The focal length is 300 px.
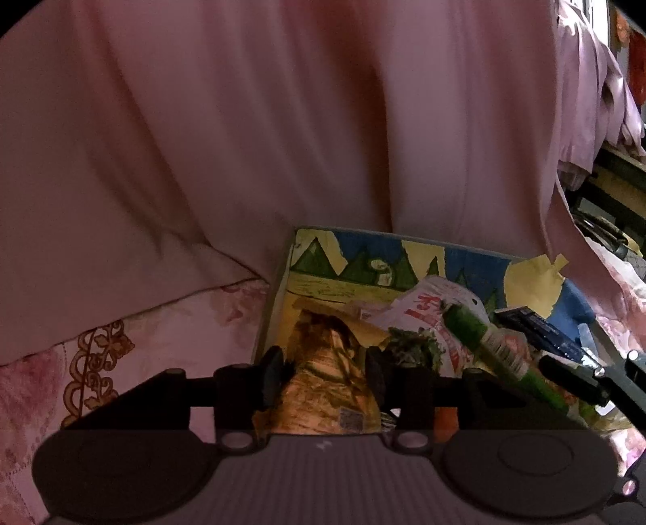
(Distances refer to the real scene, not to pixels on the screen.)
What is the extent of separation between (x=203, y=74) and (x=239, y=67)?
0.039 meters

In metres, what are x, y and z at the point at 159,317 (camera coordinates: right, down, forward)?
(-0.133, 0.030, 0.214)

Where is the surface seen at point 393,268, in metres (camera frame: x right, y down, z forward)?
(0.074, -0.013, 0.318)

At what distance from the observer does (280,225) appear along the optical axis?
0.325 metres

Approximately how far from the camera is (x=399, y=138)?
0.937 feet

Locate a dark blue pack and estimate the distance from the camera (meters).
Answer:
[537, 327], 0.239 meters

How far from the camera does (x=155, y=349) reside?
0.191 m

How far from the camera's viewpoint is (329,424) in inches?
5.16

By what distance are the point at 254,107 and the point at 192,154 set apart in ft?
0.253

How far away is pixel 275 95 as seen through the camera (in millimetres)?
259

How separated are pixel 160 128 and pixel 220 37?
0.101 meters

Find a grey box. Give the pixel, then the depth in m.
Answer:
(279,299), 0.243 m

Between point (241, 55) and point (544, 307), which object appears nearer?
point (241, 55)

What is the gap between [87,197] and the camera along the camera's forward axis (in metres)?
0.234

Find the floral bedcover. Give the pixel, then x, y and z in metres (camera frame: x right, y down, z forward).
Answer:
[161, 343], at (-0.121, 0.047, 0.196)

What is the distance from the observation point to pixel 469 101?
28.5cm

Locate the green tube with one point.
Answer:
(481, 343)

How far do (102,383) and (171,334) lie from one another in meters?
0.069

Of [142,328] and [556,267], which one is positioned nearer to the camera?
[142,328]

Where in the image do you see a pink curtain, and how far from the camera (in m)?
[323, 121], 0.297 m

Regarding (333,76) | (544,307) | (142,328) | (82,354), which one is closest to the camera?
(82,354)

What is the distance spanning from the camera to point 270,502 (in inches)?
1.62

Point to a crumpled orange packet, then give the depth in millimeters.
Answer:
(331, 388), 140 millimeters
